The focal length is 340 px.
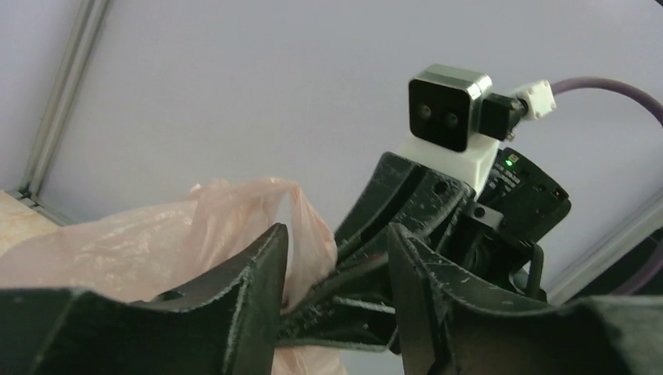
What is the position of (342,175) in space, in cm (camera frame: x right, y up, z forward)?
(1.0, 2.4, 66.8)

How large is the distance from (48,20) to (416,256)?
29.84 inches

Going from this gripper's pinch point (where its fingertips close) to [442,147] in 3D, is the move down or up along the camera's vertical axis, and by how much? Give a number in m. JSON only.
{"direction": "up", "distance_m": 0.044}

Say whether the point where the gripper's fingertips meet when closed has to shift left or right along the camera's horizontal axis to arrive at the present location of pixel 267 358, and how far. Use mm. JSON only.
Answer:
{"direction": "left", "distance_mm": 22}

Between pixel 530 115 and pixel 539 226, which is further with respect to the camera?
pixel 539 226

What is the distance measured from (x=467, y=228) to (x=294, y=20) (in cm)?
53.0

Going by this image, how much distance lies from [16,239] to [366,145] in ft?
2.227

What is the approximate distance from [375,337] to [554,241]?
63.8cm

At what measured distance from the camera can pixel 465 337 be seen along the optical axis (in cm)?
5.5

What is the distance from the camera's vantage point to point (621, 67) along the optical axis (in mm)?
557

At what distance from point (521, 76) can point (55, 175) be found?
0.970 m

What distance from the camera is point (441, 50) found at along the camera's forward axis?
0.579 m

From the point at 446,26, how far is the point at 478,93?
45.8cm

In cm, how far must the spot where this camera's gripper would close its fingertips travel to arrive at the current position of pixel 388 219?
4.4

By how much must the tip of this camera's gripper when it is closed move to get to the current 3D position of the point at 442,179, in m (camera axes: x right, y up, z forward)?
(0.056, 0.024, 0.029)

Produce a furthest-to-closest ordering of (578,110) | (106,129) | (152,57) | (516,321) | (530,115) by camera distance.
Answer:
(106,129)
(152,57)
(578,110)
(530,115)
(516,321)

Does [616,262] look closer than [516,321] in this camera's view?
No

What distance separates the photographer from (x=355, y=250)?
0.170 meters

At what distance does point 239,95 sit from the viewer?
0.641 metres

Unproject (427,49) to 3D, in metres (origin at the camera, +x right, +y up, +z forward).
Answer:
(0.156, 0.238, 0.580)

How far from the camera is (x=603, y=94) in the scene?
57.3 centimetres

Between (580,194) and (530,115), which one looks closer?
(530,115)

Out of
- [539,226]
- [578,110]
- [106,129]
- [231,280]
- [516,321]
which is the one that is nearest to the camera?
[516,321]

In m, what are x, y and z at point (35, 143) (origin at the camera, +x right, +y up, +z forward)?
(-0.630, 0.092, 0.697)

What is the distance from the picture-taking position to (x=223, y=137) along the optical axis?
670 millimetres

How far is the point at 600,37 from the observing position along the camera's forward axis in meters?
0.547

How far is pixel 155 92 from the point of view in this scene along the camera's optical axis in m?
0.656
